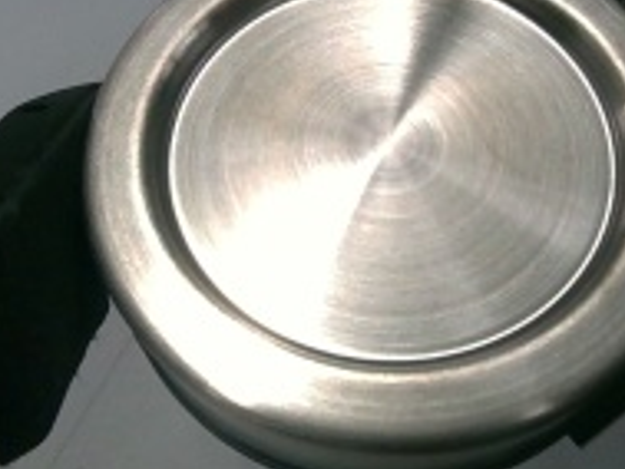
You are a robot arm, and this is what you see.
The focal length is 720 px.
Can you see the lid? Answer yes or no. Yes.
